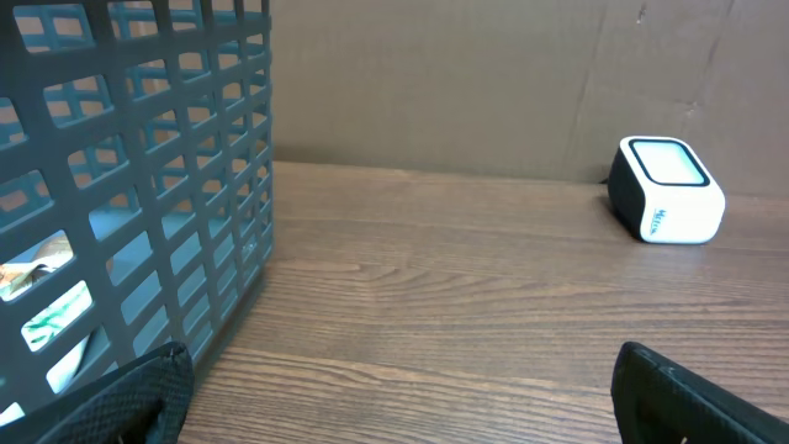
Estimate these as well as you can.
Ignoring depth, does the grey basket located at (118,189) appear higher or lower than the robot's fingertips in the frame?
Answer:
higher
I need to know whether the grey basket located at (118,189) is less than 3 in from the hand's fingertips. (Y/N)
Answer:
N
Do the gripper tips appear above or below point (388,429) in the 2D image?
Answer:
above
